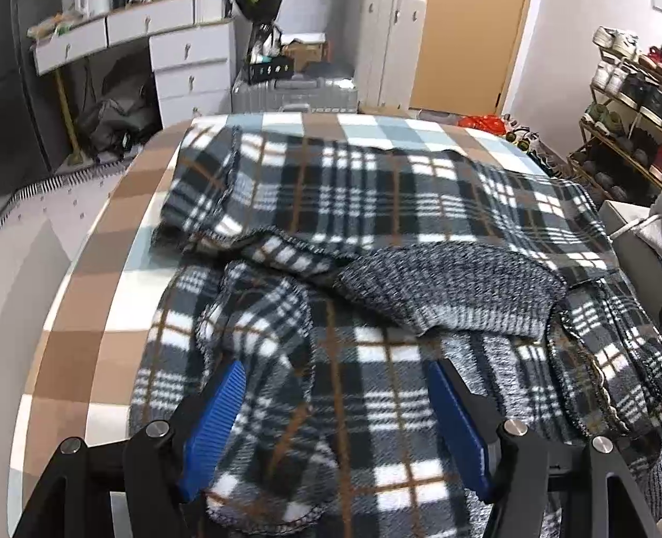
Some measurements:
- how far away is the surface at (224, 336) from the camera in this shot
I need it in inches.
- About 7.6 in
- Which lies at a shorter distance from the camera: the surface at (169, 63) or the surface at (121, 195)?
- The surface at (121, 195)
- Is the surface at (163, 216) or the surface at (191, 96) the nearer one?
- The surface at (163, 216)
